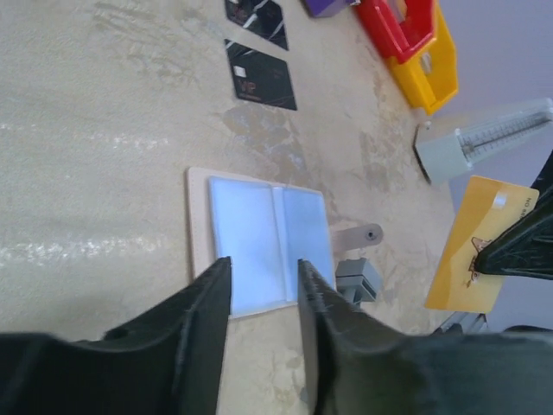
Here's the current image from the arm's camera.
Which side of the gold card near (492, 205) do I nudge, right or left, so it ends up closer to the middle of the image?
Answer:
right
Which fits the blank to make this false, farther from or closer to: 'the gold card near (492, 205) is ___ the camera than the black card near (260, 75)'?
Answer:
farther from
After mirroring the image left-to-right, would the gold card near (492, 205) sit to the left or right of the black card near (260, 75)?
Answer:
left
